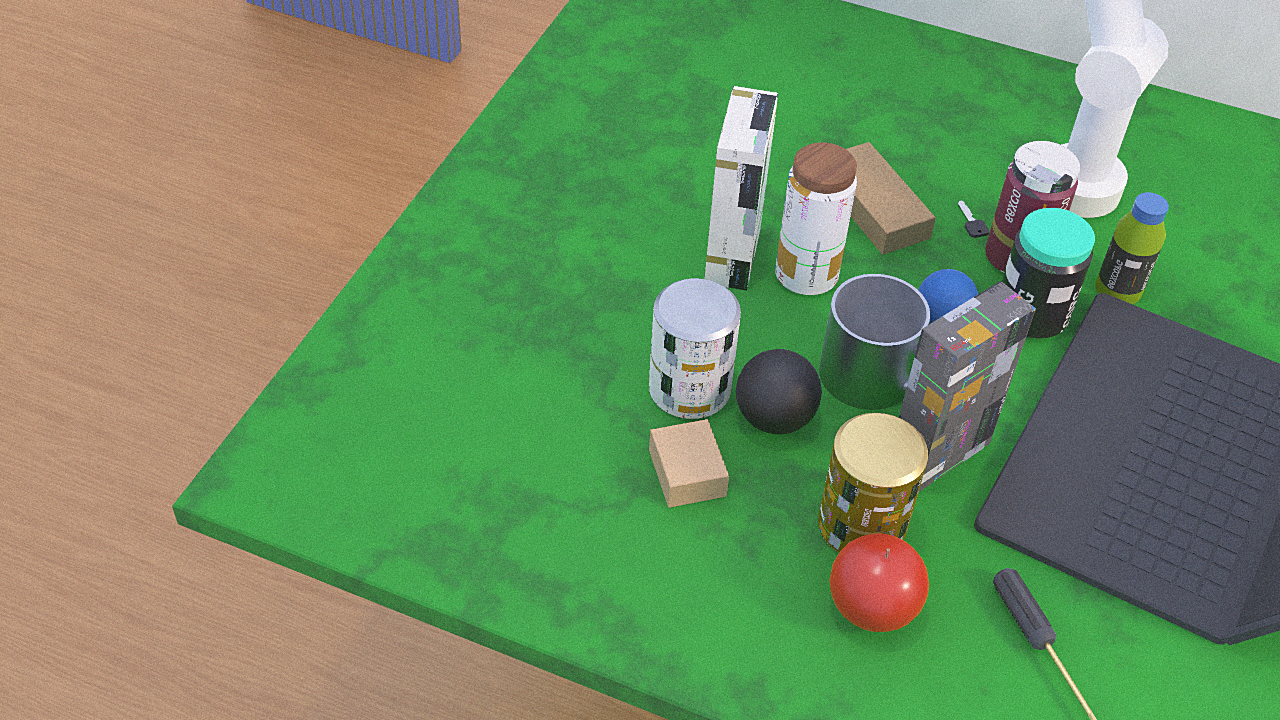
Q: Guess how far the jar located at x=1030, y=192 is from the lens.
A: 1.39 m
Q: Please compute the straight-line distance between the ball located at x=778, y=391 and the box located at x=965, y=376.
A: 0.16 m
Q: I want the one farther from the camera, the box located at x=965, y=376 or the bottle located at x=1134, y=249.
A: The bottle
Q: How far from the camera would you say the ball located at x=778, y=391 is?
A: 1.27 m
Q: Would you say the surface at x=1040, y=665 lies more than 2 m from where the camera is?
A: Nope
